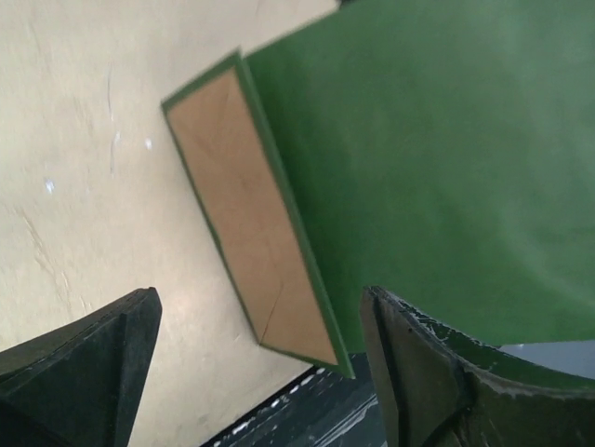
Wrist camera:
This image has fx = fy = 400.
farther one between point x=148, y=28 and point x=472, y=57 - Point x=148, y=28
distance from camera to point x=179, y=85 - 296mm
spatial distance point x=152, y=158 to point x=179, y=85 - 60mm
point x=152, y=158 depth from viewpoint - 287mm
